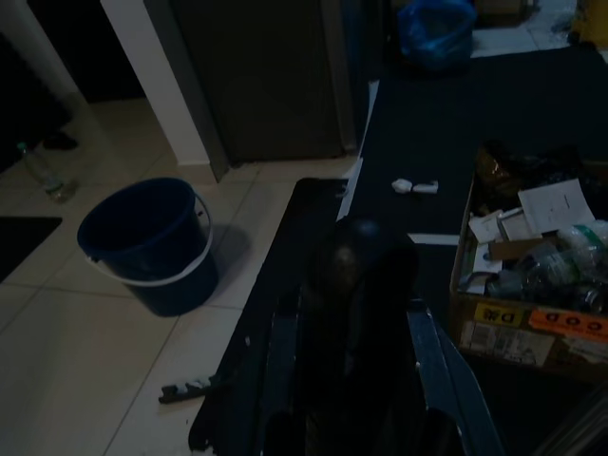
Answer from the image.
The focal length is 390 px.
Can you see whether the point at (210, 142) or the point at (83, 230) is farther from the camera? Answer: The point at (210, 142).
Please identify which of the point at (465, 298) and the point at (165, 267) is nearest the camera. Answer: The point at (465, 298) sits closer.
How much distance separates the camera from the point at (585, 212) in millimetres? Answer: Roughly 692 mm from the viewpoint.
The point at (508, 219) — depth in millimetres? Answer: Depth: 715 mm.
